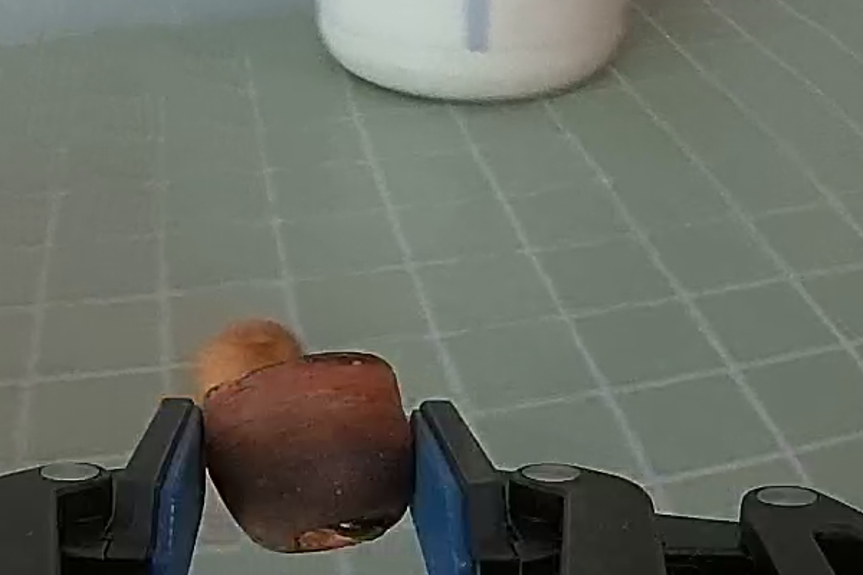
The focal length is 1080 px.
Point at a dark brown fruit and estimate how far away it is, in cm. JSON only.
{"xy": [305, 443], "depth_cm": 12.9}
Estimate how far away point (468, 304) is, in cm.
30.3
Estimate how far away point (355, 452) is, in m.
0.129
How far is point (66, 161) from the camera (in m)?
0.392
